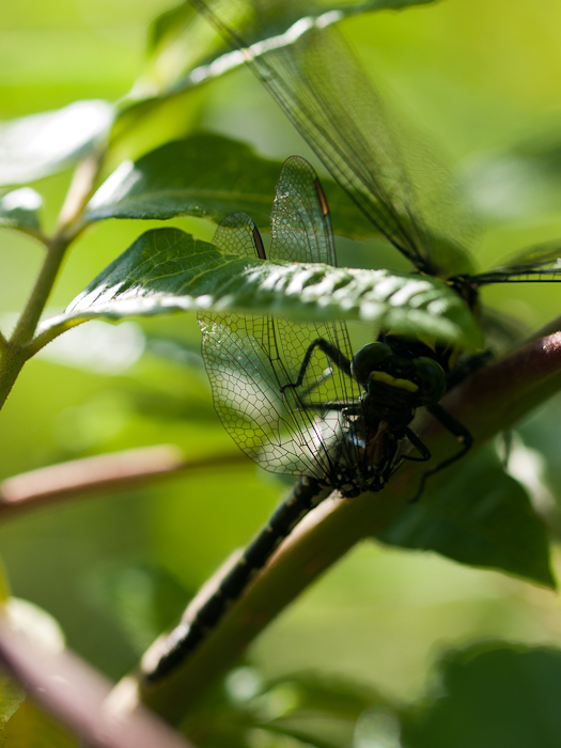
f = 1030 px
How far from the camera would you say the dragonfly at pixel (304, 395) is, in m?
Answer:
about 0.120 m
